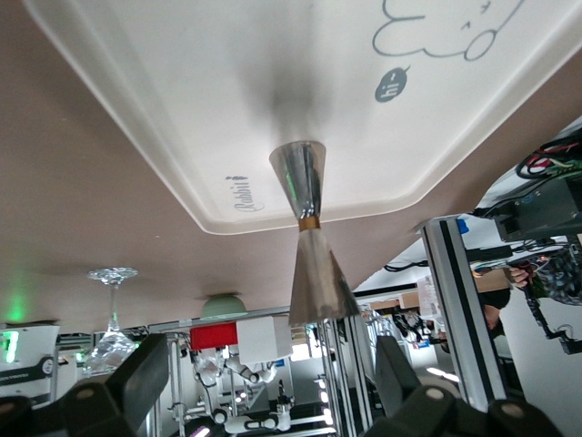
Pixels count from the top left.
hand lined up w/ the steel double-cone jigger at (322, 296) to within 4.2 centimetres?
Yes
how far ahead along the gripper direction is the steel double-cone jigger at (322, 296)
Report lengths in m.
0.042 metres
